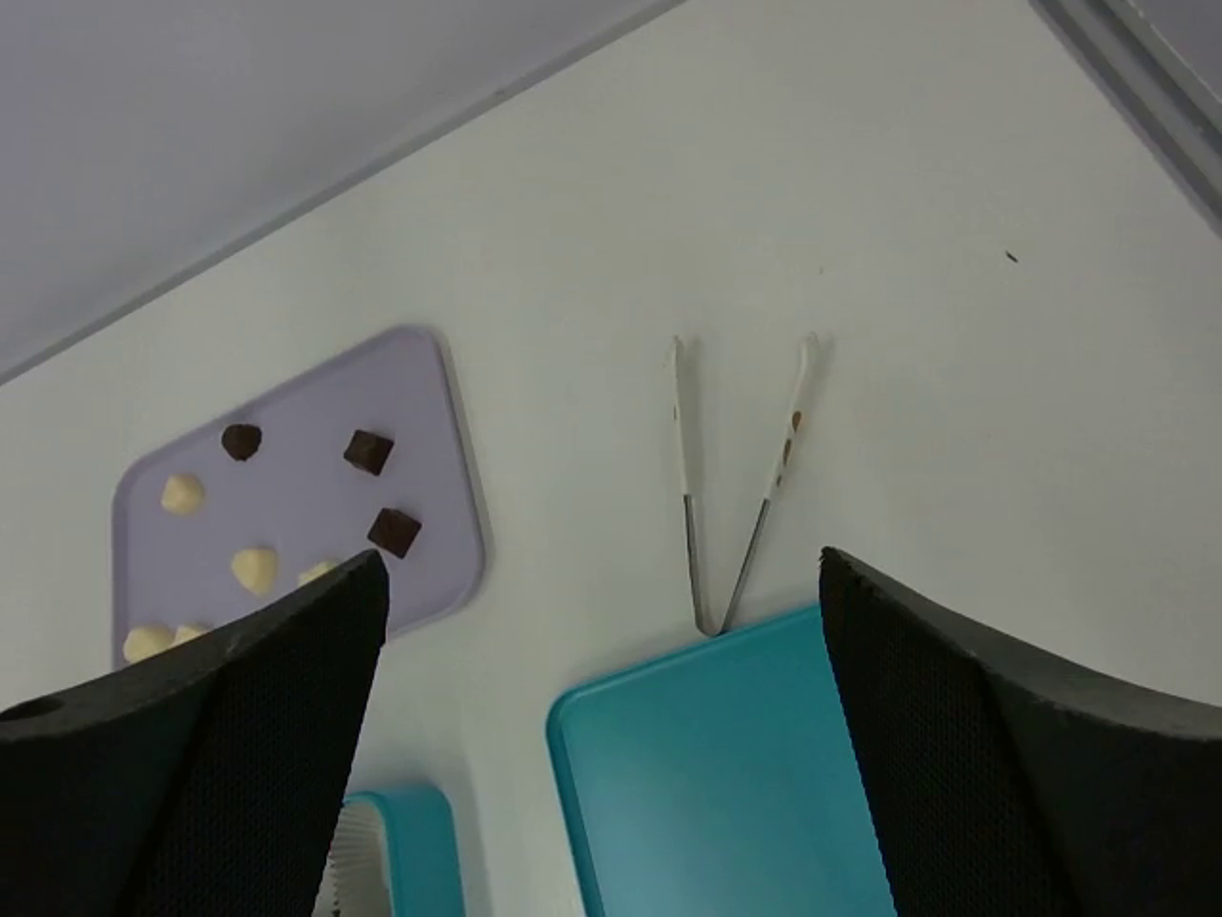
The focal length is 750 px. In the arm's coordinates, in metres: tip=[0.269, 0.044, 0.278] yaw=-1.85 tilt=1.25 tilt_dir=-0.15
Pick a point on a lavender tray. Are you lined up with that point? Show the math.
Lavender tray: pixel (298, 501)
Spot straight below the gripper: (792, 671)
Gap right in the picture ≈ -0.337 m
Gap up in the picture ≈ 0.131 m
Picture right, in the arm's axes = (cos(yaw), sin(yaw)) = (cos(-1.85), sin(-1.85)) = (-0.276, -0.961)
Picture up, in the arm's axes = (-sin(yaw), cos(yaw)) = (0.961, -0.276)
Move = gap right · picture right + gap up · picture up = -0.337 · (-0.276, -0.961) + 0.131 · (0.961, -0.276) = (0.219, 0.288) m
Target = tip + move = (0.269, 0.044) + (0.219, 0.288) = (0.488, 0.332) m
Distance to move = √(0.219² + 0.288²) = 0.362 m
Lined up (within 0.02 m)? 0.362 ≥ 0.02, so no
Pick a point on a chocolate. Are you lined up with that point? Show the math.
Chocolate: pixel (396, 530)
Spot straight below the gripper: (792, 671)
Gap right in the picture ≈ -0.240 m
Gap up in the picture ≈ 0.097 m
Picture right, in the arm's axes = (cos(yaw), sin(yaw)) = (cos(-1.85), sin(-1.85)) = (-0.276, -0.961)
Picture up, in the arm's axes = (-sin(yaw), cos(yaw)) = (0.961, -0.276)
Move = gap right · picture right + gap up · picture up = -0.240 · (-0.276, -0.961) + 0.097 · (0.961, -0.276) = (0.159, 0.204) m
Target = tip + move = (0.269, 0.044) + (0.159, 0.204) = (0.428, 0.248) m
Distance to move = √(0.159² + 0.204²) = 0.259 m
Lined up (within 0.02 m)? 0.259 ≥ 0.02, so no
